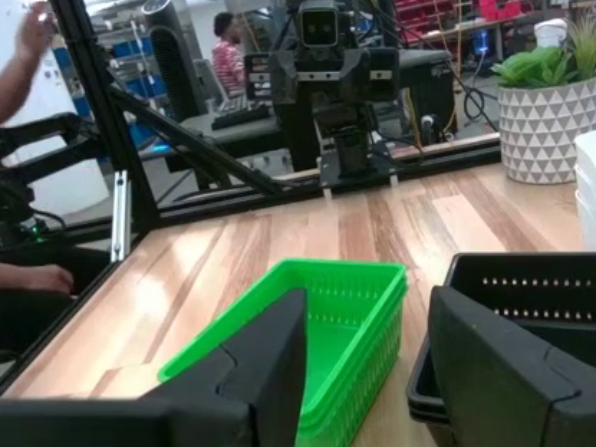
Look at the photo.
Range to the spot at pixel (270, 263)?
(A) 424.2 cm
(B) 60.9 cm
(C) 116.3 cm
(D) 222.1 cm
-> B
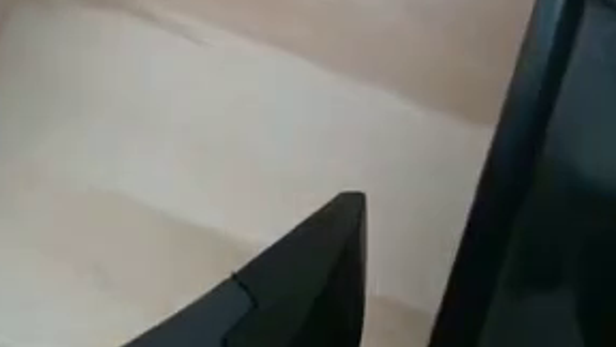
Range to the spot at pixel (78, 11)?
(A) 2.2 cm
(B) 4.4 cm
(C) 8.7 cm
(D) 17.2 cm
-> D
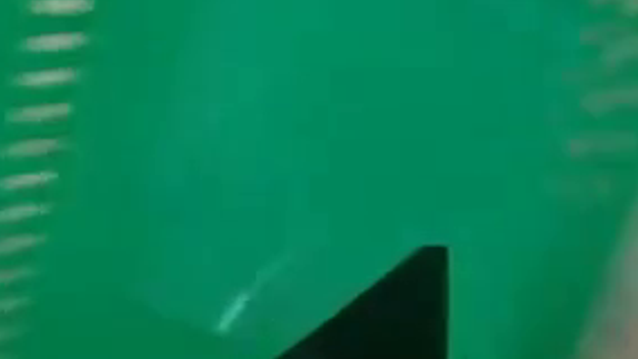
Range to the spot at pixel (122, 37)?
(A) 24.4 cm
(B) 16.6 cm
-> B
